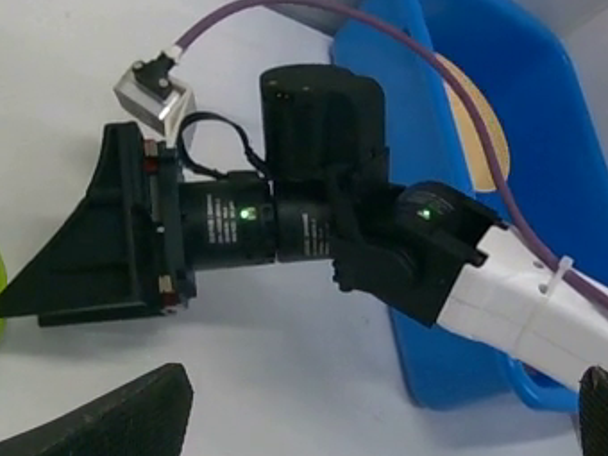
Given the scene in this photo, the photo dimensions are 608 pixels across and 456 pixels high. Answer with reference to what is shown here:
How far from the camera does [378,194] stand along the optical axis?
1.409 feet

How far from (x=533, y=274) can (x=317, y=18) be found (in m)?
0.56

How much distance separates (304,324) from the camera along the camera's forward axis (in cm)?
62.9

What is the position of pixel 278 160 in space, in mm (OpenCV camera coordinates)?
(-14, -39, 423)

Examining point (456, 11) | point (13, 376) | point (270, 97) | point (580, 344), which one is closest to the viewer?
point (580, 344)

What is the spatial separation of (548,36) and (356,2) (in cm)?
27.4

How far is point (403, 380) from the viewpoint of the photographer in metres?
0.68

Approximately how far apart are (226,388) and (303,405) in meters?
0.08

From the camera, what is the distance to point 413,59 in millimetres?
701

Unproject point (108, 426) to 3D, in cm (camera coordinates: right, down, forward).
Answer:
(-3.0, 3.1, 11.3)

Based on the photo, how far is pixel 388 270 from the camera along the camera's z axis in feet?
1.31

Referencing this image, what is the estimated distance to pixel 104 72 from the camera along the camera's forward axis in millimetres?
605

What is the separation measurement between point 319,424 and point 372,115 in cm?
29.1

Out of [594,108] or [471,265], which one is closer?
[471,265]

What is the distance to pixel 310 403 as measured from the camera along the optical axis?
0.59m

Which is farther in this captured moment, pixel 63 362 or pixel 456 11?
pixel 456 11

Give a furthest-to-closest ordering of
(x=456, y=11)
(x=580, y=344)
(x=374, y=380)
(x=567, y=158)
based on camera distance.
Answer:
(x=567, y=158), (x=456, y=11), (x=374, y=380), (x=580, y=344)

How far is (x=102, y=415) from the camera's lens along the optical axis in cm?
11.2

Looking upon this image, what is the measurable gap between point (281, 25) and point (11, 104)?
34.1 cm

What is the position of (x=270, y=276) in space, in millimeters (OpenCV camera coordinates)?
(-28, 43, 626)

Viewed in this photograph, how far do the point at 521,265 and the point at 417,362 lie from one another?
11.86 inches

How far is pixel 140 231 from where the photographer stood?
410 mm

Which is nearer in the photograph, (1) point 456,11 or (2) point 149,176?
(2) point 149,176
